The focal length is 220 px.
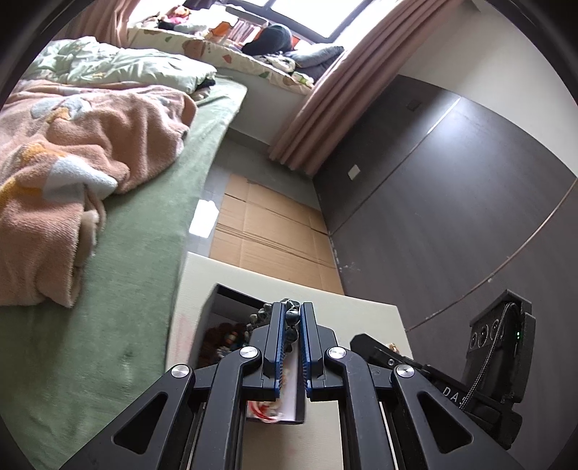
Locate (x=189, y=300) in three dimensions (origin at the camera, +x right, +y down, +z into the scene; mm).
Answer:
(-113, 55, 227)

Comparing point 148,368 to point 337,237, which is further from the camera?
point 337,237

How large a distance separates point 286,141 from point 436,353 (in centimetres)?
148.5

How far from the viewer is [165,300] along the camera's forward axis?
214 millimetres

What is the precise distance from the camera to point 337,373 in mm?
74

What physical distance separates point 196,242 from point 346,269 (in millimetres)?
757

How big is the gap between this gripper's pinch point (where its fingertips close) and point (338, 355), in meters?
0.056

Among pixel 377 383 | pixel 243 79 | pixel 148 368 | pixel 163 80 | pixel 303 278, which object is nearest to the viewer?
pixel 377 383

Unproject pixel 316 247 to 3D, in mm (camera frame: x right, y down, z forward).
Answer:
(142, -25, 1233)

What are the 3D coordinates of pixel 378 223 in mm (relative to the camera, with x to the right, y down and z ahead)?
(437, -139, 1039)

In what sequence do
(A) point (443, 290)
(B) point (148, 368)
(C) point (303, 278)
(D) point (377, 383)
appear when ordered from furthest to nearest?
(C) point (303, 278)
(A) point (443, 290)
(B) point (148, 368)
(D) point (377, 383)

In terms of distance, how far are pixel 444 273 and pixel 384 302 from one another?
0.973ft

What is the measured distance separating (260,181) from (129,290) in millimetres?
1258

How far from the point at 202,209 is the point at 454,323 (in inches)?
43.68

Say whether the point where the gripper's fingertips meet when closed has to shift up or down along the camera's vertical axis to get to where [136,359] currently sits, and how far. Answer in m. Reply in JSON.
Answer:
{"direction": "down", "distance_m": 0.067}

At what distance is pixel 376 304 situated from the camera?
42.0 centimetres

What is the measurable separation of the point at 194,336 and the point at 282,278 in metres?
0.769

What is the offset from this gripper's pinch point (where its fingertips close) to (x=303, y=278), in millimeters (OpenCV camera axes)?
(62, 92, 896)

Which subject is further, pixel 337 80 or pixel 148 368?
pixel 337 80

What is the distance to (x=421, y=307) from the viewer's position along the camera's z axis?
2.339ft

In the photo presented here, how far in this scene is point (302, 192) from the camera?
5.107 ft

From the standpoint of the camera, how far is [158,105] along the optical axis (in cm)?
29.8

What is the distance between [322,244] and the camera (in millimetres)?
1281

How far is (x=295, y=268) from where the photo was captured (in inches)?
40.63

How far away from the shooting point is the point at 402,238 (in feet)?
2.913

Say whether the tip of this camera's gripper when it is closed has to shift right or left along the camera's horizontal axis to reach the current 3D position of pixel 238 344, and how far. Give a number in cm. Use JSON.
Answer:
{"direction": "left", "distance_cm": 5.0}

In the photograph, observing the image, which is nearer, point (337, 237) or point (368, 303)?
point (368, 303)
